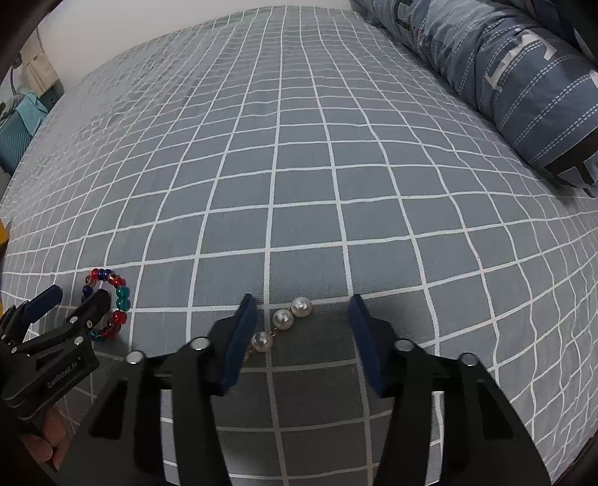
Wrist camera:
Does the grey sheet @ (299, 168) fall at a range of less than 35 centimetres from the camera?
Yes.
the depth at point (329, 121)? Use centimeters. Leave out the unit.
22.3
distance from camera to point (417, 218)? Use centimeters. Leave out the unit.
15.6
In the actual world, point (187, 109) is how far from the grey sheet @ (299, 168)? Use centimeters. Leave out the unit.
22.5
